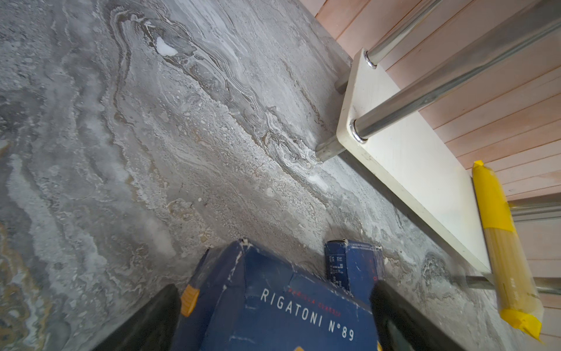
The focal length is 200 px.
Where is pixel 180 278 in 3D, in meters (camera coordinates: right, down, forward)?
(-0.075, 0.072, 0.156)

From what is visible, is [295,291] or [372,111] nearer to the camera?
[295,291]

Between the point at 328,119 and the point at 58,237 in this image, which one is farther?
the point at 328,119

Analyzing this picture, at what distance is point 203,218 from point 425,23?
21.03 inches

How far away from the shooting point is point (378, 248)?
24.5cm

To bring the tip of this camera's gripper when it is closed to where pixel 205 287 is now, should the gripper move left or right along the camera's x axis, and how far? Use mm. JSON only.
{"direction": "left", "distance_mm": 38}

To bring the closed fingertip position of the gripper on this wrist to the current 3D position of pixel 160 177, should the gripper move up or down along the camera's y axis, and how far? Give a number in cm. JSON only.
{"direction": "up", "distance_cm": 5.4}

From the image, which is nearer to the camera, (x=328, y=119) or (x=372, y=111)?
(x=372, y=111)

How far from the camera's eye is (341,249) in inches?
8.53

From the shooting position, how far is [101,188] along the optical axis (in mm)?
146

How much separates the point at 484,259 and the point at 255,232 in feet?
1.36

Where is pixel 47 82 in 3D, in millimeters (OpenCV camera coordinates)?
(-170, -69, 147)

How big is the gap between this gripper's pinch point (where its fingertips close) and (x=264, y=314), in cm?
3.2

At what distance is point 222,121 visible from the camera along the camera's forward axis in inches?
8.53

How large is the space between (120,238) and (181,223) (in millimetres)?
41

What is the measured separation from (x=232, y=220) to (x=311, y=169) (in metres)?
0.13

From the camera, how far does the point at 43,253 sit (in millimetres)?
122

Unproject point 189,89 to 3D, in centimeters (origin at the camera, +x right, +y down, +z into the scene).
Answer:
(-9.0, -9.1, 20.7)

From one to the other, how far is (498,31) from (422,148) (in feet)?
0.71

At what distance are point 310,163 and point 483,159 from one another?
2.130 feet

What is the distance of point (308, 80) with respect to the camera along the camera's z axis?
0.32 m

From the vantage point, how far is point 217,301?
10.3 cm

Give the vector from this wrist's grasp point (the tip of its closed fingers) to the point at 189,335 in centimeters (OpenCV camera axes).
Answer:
(-4.2, 2.2, 0.5)

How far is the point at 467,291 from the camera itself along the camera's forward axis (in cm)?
41.8

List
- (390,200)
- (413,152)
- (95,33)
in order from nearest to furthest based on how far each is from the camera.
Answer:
(95,33) < (413,152) < (390,200)

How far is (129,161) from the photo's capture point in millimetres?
160

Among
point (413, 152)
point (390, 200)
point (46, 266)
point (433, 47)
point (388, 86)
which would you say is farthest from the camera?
point (433, 47)
